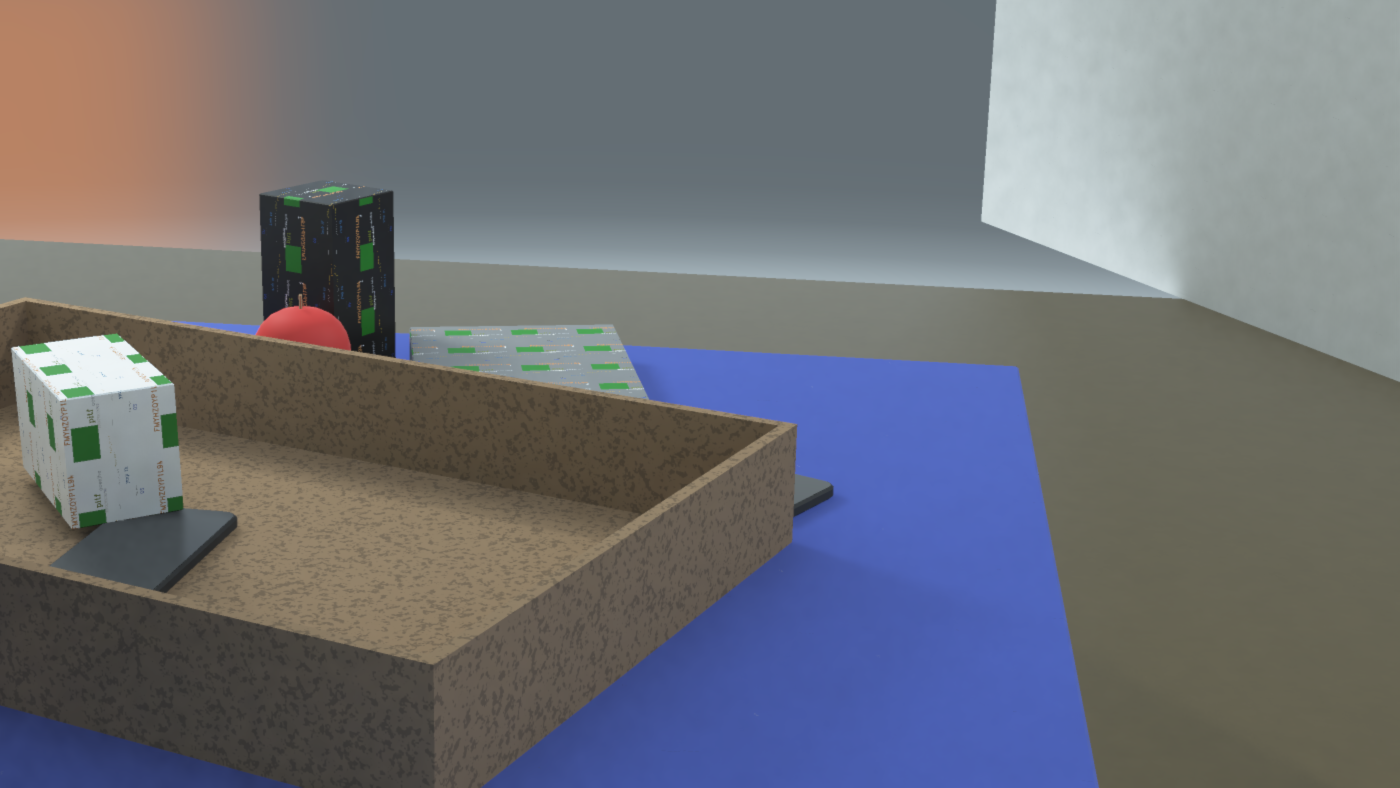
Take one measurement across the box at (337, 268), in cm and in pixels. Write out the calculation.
Real size ≈ 9.8 cm
Endpoints: (262, 270), (393, 268)
Apparent size = sqrt((393 - 262)^2 + (270 - 268)^2) = 131 px
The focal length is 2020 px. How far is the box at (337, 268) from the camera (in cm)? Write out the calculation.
Distance = focal length * real size / apparent size = 2020 * 9.8 / 131 = 151.1 cm
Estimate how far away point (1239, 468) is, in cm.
425.6
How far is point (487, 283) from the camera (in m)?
5.67
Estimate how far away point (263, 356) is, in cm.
135.7
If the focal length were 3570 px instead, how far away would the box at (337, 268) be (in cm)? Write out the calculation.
Distance = focal length * real size / apparent size = 3570 * 9.8 / 131 = 267.1 cm
